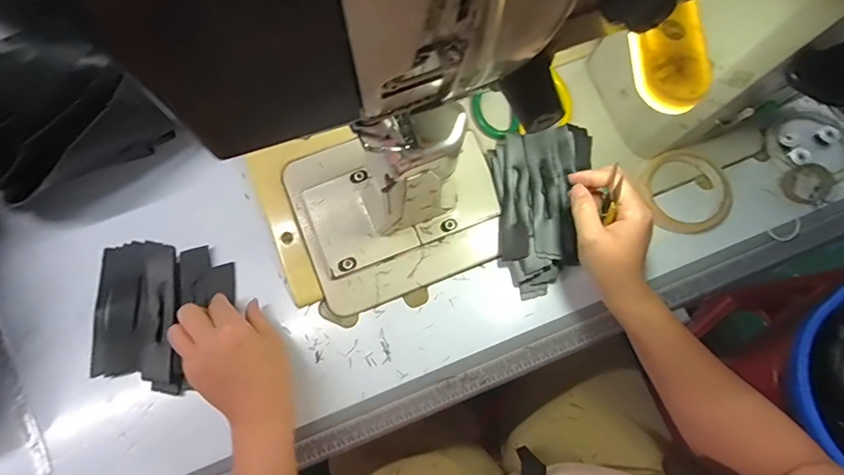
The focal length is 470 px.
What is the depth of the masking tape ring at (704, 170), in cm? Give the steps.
Edges: (638, 188), (732, 188)
True size ≈ 9.9 cm
Apparent size = 732 - 638 = 94 px
Distance = focal length · true size / apparent size = 470 · 9.9 / 94 = 49.5 cm
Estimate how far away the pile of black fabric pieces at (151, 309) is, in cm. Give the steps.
Edges: (162, 243), (162, 393)
True size ≈ 14.9 cm
Apparent size = 393 - 243 = 150 px
Distance = focal length · true size / apparent size = 470 · 14.9 / 150 = 46.7 cm
